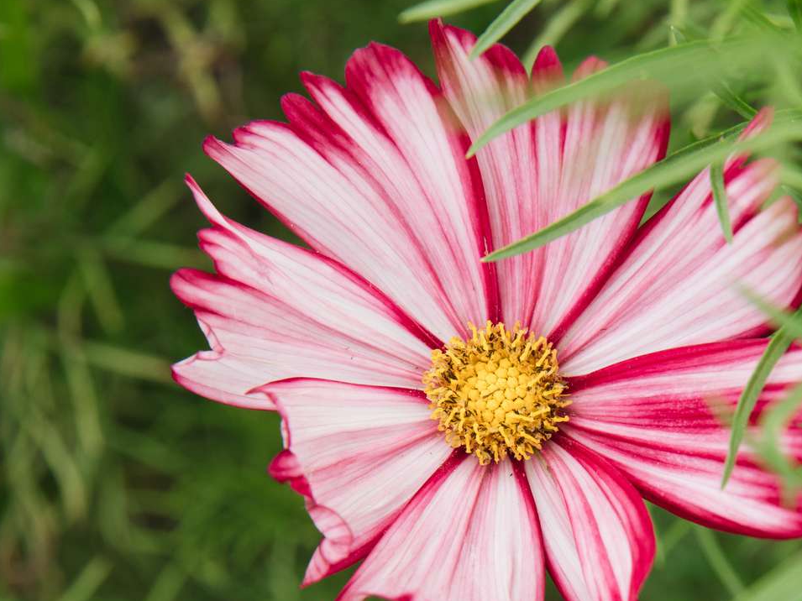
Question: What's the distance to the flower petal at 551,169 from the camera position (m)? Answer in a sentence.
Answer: Its depth is about 0.18 m.

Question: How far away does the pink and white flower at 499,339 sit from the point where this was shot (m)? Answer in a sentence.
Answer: Its depth is about 0.19 m.

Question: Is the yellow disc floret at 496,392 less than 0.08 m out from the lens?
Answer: nope

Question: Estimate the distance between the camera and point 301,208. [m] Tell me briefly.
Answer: Depth: 0.18 m.

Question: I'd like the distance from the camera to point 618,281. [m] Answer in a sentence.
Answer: That's 0.18 m.

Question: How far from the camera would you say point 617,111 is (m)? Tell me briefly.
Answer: Maybe 0.17 m.

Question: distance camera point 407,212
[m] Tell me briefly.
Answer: Approximately 0.18 m.

